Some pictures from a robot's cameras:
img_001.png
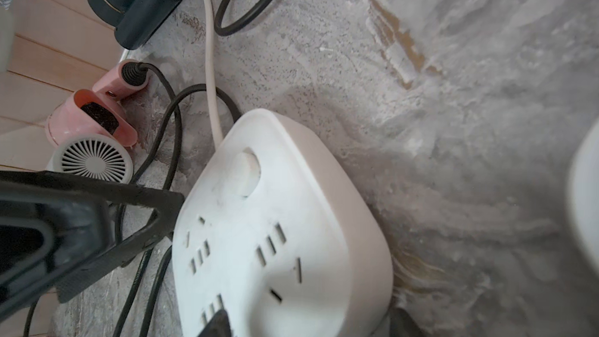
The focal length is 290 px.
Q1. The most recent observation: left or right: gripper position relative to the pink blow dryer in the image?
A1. Right

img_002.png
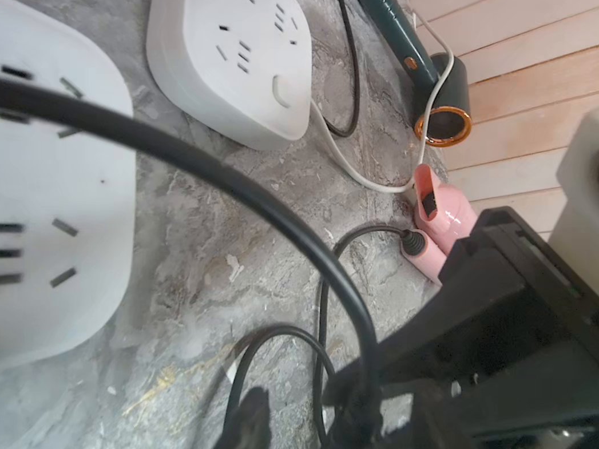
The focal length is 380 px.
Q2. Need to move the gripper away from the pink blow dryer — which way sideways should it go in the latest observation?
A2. Left

